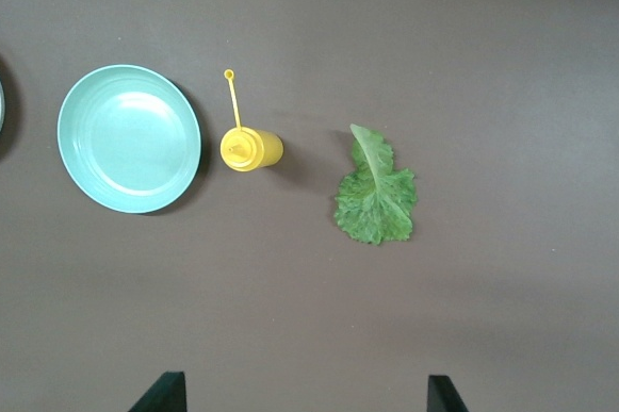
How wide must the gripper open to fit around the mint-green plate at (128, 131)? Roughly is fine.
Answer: 0.20 metres
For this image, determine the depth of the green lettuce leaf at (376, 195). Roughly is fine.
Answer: 0.57 metres
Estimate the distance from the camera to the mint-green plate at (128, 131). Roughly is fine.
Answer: 0.58 metres
